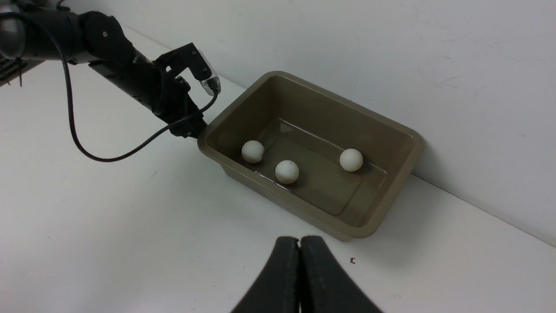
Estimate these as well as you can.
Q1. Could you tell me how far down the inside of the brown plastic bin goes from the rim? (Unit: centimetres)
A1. 10

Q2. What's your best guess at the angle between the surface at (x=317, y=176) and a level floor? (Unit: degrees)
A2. 0

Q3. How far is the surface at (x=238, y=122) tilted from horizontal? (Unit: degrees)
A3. 80

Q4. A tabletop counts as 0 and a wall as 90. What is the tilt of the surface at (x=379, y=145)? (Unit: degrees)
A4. 86

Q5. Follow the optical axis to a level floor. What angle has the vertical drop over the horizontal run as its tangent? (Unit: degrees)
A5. 52

